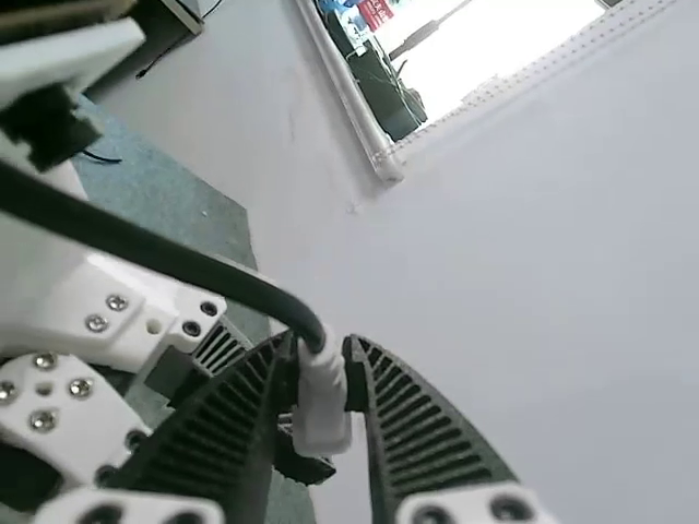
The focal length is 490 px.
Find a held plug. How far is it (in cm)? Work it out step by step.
Pixel: (319, 413)
Edges: (298, 391), (346, 391)
Span in the image = 346 - 298 = 48 px
True span: about 1.1 cm
Distance from the camera = focal length * true span / span in the image = 490 * 1.1 / 48 = 11.2 cm
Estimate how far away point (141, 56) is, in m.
1.166
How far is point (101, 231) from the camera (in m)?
0.068
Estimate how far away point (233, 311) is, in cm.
63.8
